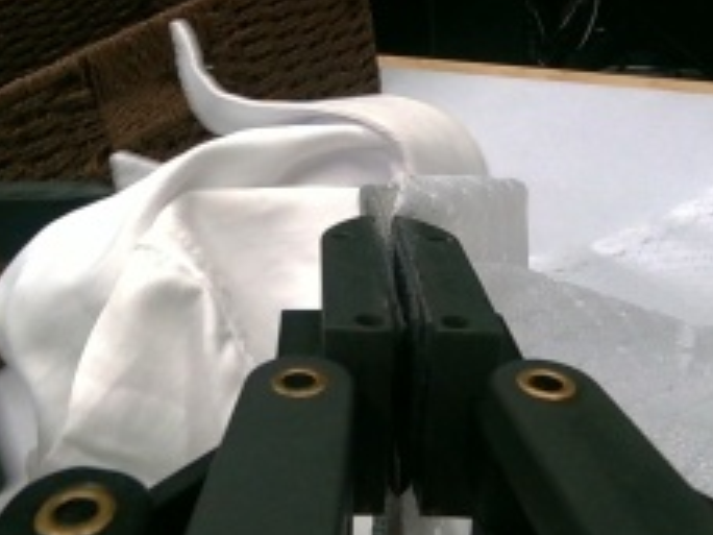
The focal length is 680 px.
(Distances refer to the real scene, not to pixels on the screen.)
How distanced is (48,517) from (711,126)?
40.7 centimetres

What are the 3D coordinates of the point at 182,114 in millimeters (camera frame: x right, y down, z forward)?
(-98, -86, 377)

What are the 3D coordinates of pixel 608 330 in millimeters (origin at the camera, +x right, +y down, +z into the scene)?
(91, 23, 252)

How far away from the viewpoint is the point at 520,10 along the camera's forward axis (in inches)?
61.59

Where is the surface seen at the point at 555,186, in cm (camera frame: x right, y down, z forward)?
(10.5, -4.3, 36.5)

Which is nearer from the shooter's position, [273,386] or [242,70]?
[273,386]

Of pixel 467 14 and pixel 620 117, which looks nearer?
pixel 620 117

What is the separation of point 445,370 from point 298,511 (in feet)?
0.095

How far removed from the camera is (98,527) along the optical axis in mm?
55

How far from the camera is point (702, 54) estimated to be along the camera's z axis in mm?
1553

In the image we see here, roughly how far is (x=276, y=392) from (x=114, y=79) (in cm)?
31.1

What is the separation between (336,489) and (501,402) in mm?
21

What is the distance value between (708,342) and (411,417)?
210 mm

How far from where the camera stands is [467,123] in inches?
17.50

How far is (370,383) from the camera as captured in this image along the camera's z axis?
0.266 feet

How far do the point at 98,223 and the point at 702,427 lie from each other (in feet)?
0.656

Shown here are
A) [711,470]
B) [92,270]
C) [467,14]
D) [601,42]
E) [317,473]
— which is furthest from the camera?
[601,42]

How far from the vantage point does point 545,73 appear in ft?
1.662

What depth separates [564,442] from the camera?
2.47 inches

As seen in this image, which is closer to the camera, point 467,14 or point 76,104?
point 76,104

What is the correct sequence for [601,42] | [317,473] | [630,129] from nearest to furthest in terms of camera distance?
[317,473]
[630,129]
[601,42]

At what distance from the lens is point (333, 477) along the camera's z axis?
0.059 metres

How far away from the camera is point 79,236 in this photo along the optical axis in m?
0.159
